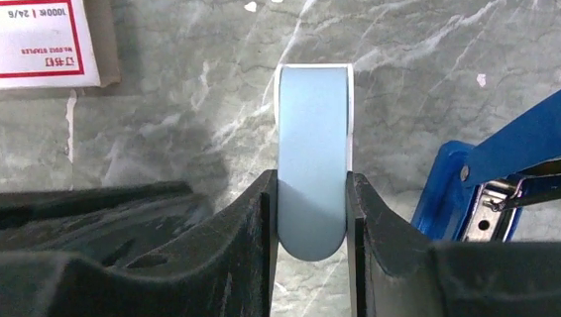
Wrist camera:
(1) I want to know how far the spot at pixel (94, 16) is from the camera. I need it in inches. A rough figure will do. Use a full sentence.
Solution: In this image, the depth of the spot at pixel (94, 16) is roughly 6 inches.
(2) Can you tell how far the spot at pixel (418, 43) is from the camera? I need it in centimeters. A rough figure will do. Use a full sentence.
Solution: The spot at pixel (418, 43) sits 16 centimeters from the camera.
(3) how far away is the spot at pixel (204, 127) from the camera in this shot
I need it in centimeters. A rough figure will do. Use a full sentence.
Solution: Looking through the camera, the spot at pixel (204, 127) is about 18 centimeters away.
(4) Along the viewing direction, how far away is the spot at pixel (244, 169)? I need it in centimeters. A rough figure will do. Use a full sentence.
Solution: The range from the camera to the spot at pixel (244, 169) is 18 centimeters.
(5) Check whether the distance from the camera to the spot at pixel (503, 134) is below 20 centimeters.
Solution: yes
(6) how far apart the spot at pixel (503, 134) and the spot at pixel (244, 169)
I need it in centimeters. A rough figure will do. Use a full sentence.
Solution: The spot at pixel (244, 169) lies at a distance from the spot at pixel (503, 134) of about 10 centimeters.
